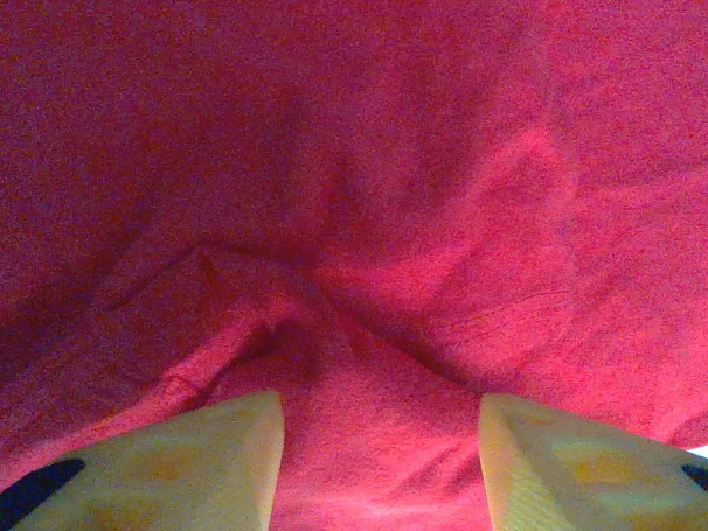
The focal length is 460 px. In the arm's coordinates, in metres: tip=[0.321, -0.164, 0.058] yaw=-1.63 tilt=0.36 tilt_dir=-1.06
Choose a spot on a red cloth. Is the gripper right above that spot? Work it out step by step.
Red cloth: pixel (386, 198)
Spot straight below the gripper: (356, 370)
Error right in the image ≈ 0.012 m
Error up in the image ≈ 0.039 m
Image right, in the arm's axes = (cos(yaw), sin(yaw)) = (cos(-1.63), sin(-1.63)) = (-0.059, -0.998)
Image up, in the arm's axes = (-sin(yaw), cos(yaw)) = (0.998, -0.059)
Move = error right · image right + error up · image up = 0.012 · (-0.059, -0.998) + 0.039 · (0.998, -0.059) = (0.038, -0.014) m
New position = tip + move = (0.321, -0.164) + (0.038, -0.014) = (0.359, -0.178) m
Length of the move = √(0.038² + (-0.014)²) = 0.040 m
Lined up (within 0.02 m)? 0.040 ≥ 0.02, so no
